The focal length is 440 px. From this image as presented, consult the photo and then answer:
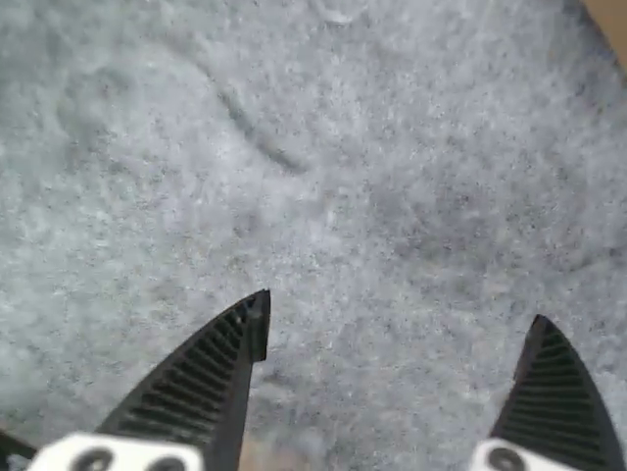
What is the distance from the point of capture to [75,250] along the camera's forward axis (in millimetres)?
170

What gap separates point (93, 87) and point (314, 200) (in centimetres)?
8.6

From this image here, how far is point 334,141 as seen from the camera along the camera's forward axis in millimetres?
161

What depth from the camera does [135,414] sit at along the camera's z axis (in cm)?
8.2

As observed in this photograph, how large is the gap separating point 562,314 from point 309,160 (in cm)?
12.2

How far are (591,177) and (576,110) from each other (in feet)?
0.085

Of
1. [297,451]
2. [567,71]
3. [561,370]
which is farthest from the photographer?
[297,451]

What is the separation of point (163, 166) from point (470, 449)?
181mm

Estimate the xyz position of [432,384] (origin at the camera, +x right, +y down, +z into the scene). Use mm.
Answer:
(48, 64, 192)

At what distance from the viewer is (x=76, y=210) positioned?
0.165 m

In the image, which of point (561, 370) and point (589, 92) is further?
point (589, 92)

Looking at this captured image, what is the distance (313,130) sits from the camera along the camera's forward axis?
15.9 cm

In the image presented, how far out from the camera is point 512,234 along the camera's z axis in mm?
172

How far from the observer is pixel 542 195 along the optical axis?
0.552ft

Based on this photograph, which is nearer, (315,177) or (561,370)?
(561,370)

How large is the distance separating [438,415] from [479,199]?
0.322ft

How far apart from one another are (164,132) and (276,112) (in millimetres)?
41

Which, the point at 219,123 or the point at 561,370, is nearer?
the point at 561,370

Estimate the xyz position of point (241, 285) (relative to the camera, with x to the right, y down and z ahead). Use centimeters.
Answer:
(-3.2, 1.9, 17.6)

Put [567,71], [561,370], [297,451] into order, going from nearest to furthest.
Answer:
1. [561,370]
2. [567,71]
3. [297,451]

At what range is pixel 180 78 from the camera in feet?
0.501

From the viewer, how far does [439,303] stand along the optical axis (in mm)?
180

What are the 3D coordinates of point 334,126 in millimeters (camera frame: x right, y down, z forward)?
(4, -40, 159)
